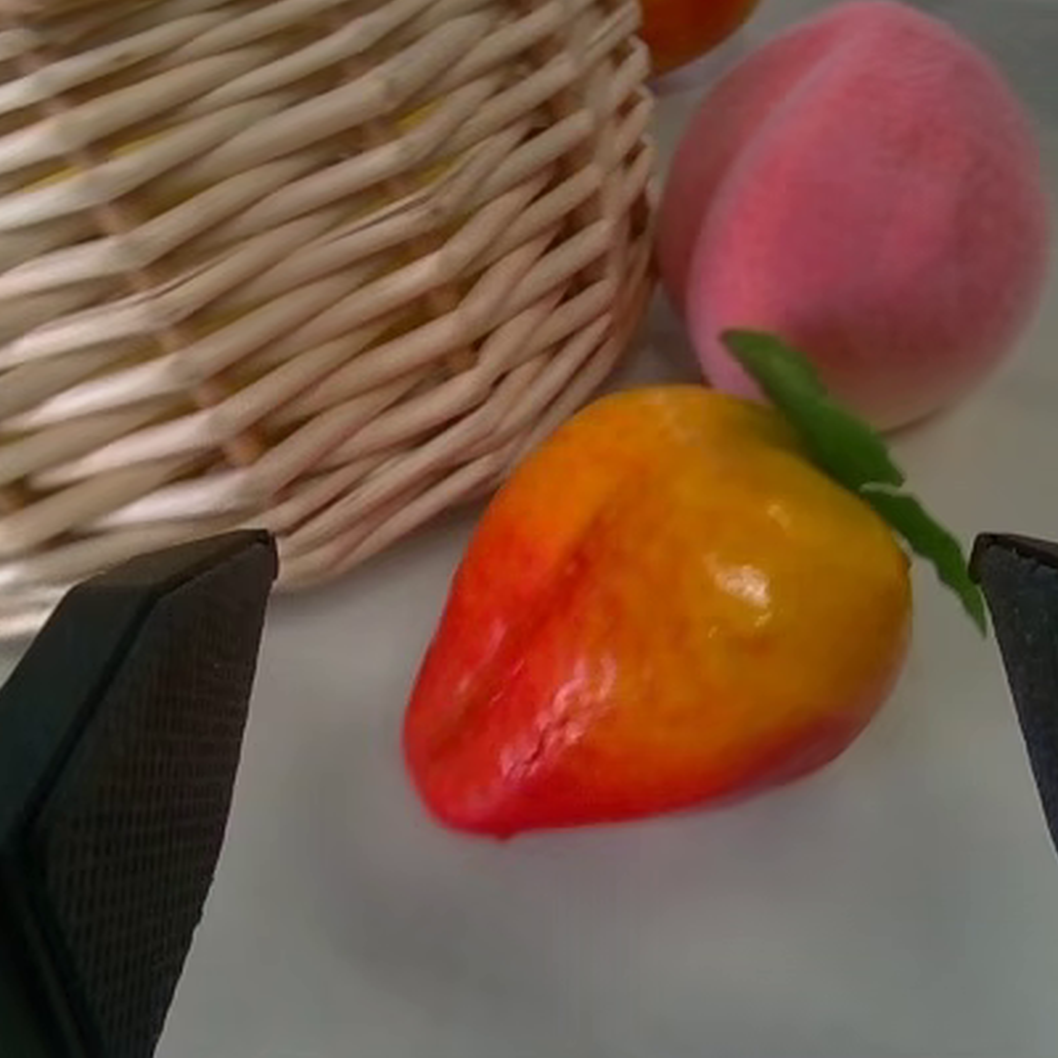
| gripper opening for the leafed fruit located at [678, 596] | 64 mm |
